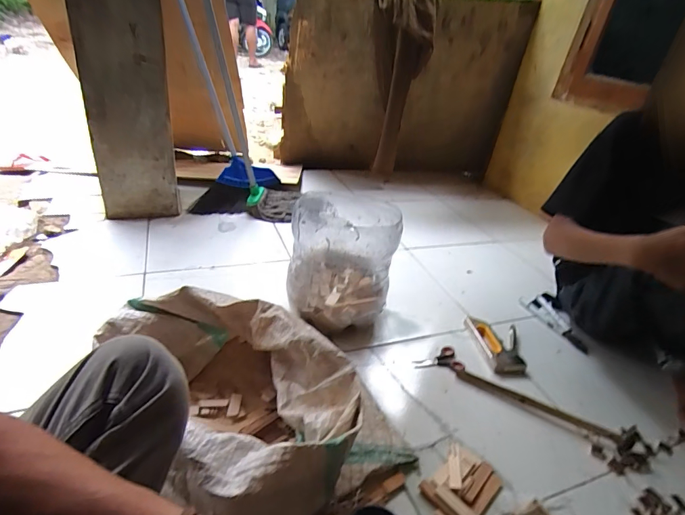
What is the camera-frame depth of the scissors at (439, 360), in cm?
90.8
